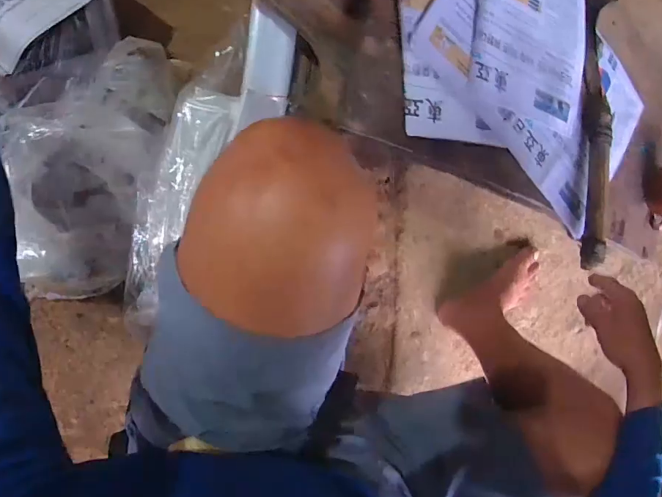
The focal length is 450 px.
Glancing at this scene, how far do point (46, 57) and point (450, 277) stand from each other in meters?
0.763

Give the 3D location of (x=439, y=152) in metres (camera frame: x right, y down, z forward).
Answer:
(0.140, -0.114, 0.547)

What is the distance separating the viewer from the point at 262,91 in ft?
2.071

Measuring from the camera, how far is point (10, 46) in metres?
0.387

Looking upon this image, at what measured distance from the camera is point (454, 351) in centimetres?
90.5

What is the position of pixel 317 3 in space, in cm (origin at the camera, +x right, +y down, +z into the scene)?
(0.0, -28.9, 48.8)

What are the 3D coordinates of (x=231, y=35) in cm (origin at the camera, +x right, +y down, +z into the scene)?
(-13.1, -31.1, 59.8)

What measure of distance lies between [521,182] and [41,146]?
0.627 m

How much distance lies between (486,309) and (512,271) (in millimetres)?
90

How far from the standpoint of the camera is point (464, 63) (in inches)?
19.84

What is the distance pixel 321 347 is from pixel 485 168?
36.0cm

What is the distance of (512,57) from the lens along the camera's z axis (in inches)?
20.37

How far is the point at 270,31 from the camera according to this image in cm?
60.6

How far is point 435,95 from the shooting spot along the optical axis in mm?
505

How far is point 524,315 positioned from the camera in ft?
3.128

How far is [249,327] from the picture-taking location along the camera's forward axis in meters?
0.286
